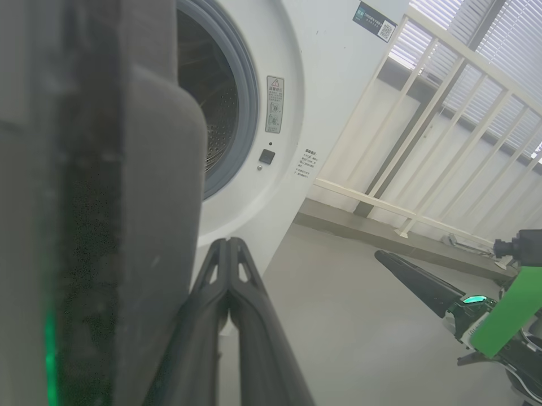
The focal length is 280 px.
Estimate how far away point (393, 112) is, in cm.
122.7
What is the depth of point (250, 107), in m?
0.410
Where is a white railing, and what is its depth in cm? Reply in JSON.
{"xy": [502, 202], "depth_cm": 145.8}
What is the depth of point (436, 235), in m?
1.545
